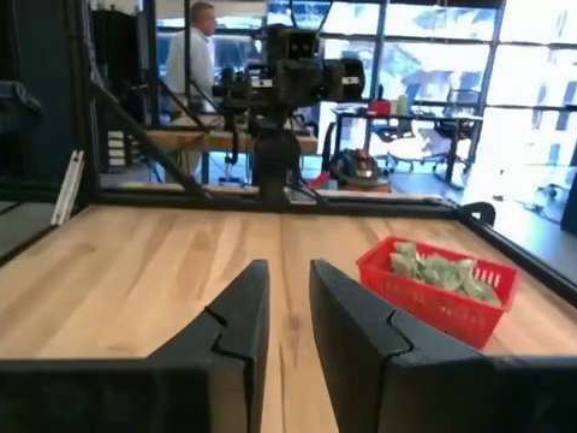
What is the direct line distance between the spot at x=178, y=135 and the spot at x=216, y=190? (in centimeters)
Just about 101.2 centimeters.
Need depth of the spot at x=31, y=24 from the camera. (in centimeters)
Its depth is about 237.3 centimeters.
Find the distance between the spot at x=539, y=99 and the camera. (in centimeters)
Roughly 442.5 centimeters.
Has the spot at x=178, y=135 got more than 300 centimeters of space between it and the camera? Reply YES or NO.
NO
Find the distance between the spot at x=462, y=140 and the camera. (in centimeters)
It's roughly 448.0 centimeters from the lens.
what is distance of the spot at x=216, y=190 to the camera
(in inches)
I'd say 32.4 inches.
